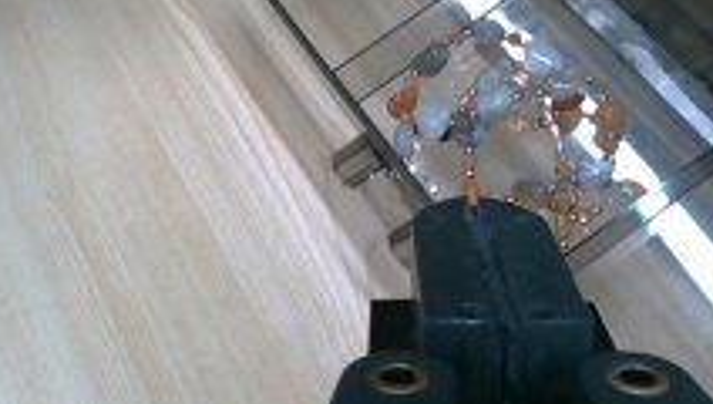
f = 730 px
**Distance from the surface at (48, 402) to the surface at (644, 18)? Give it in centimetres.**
21.1 centimetres

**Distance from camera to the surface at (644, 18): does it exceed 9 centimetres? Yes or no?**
yes

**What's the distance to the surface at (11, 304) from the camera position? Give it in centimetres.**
21.8 centimetres

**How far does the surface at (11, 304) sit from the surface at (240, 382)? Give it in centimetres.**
7.4 centimetres

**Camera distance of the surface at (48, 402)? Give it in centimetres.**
20.3 centimetres

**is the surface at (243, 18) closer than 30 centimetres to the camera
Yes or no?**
yes

